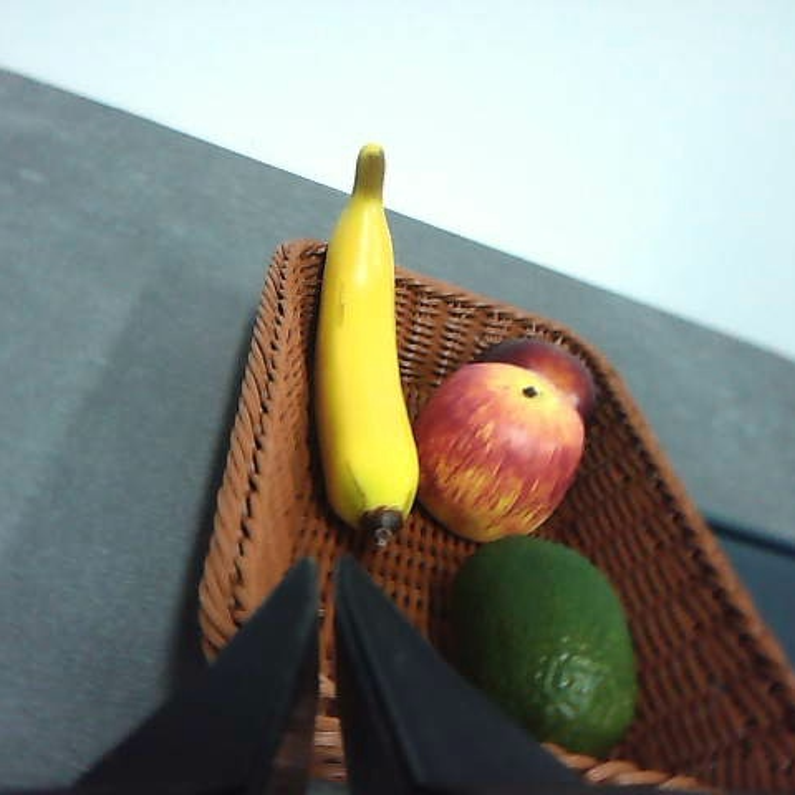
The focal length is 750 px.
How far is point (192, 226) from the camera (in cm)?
51.7
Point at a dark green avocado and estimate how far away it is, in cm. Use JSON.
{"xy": [547, 643], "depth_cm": 22.5}
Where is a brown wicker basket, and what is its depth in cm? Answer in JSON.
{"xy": [267, 414], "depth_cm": 25.7}
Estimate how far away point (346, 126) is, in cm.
67.5
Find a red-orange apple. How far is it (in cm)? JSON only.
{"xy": [502, 452], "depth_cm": 29.7}
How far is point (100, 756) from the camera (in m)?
0.204
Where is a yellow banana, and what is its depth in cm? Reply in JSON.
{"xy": [361, 346], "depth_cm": 33.8}
